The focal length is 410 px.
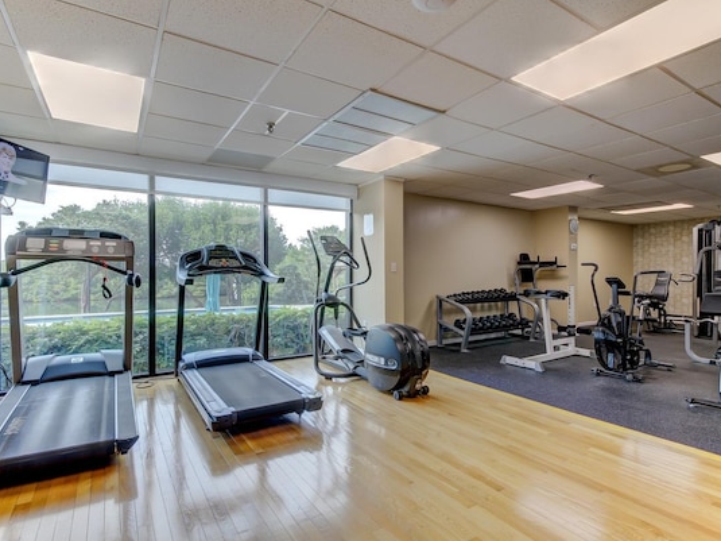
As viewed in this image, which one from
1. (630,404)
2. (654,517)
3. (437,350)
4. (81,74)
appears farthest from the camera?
(437,350)

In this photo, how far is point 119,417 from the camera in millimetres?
3063

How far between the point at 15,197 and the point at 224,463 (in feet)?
10.2

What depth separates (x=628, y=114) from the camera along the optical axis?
135 inches

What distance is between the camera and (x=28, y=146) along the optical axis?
4467mm

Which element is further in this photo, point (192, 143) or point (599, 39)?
point (192, 143)

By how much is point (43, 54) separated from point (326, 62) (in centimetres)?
181

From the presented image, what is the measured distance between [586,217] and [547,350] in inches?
213

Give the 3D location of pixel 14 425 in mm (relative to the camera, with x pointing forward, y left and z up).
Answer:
(2897, 2325, -1043)

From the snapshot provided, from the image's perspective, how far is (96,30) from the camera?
2.44 m

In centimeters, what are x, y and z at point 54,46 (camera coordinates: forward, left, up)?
(262, 189, 139)

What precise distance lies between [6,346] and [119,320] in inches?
39.9

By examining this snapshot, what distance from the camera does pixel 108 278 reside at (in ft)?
16.8

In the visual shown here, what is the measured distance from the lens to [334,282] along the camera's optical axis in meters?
6.60

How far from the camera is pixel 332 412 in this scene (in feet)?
12.3

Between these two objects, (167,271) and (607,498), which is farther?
(167,271)

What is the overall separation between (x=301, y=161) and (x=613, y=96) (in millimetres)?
3477

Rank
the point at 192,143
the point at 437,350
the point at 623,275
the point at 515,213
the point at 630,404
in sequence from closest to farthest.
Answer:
the point at 630,404
the point at 192,143
the point at 437,350
the point at 515,213
the point at 623,275

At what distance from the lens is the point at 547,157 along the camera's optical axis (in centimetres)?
480

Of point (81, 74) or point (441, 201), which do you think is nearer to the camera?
point (81, 74)

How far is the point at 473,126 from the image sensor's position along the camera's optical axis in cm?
385

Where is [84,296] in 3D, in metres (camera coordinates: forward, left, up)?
(4.93, 3.19, -0.29)

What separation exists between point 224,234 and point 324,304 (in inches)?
71.5
